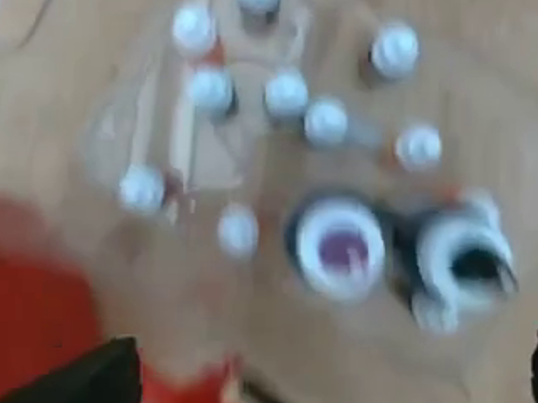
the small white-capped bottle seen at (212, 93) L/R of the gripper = Left.
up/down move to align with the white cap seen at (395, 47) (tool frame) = 5.8 centimetres up.
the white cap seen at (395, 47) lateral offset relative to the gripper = 3.4 centimetres right.
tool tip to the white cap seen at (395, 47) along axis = 13.0 centimetres.
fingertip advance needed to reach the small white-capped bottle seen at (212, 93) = 14.4 centimetres.
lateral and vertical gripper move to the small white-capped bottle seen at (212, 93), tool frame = 4.0 centimetres left, then 4.0 centimetres up.
